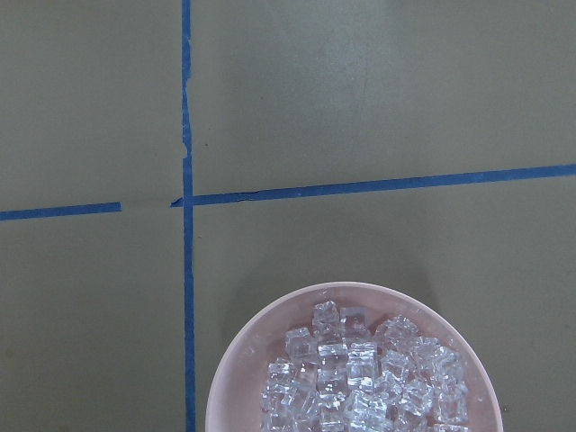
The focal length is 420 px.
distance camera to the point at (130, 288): 42.0 cm
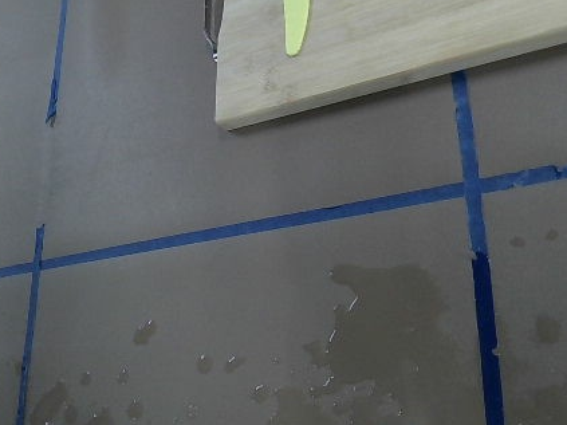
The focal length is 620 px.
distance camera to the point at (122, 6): 62.3 cm
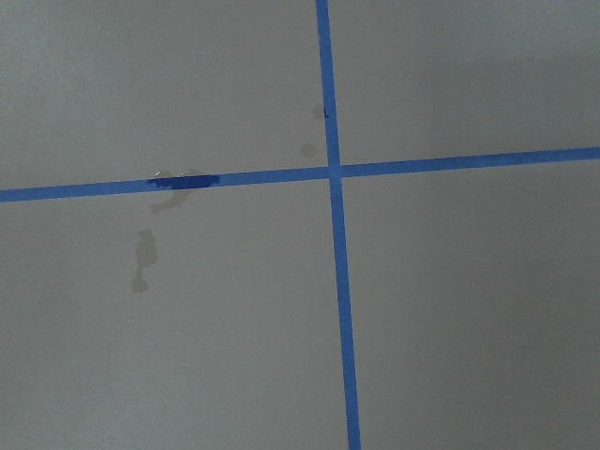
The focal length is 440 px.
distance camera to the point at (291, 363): 35.6 cm
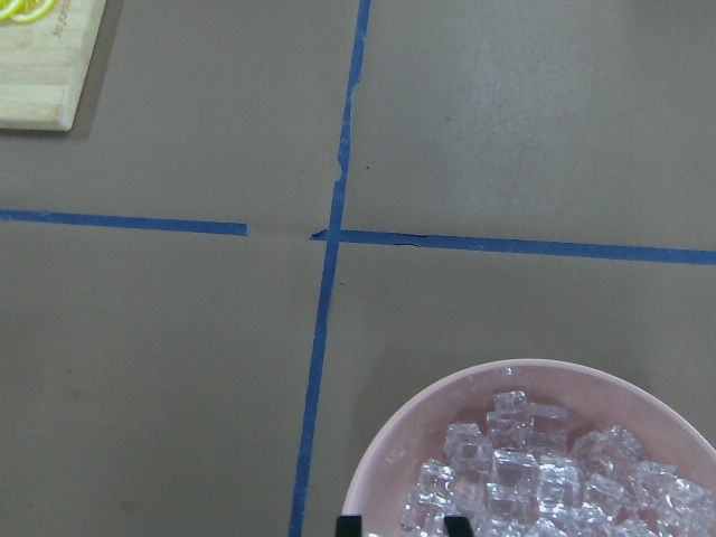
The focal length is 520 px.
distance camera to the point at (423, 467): 31.8 cm
